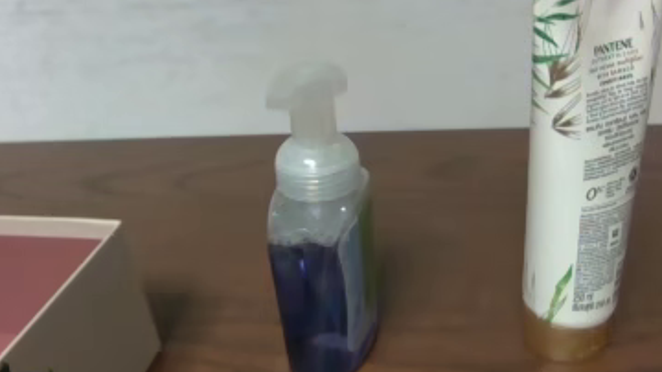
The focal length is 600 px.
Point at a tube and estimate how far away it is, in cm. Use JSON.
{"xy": [598, 2], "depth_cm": 24.2}
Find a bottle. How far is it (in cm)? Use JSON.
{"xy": [320, 203], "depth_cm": 28.4}
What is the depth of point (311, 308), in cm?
30.5
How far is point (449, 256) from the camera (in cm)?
42.4
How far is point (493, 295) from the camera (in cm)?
38.4
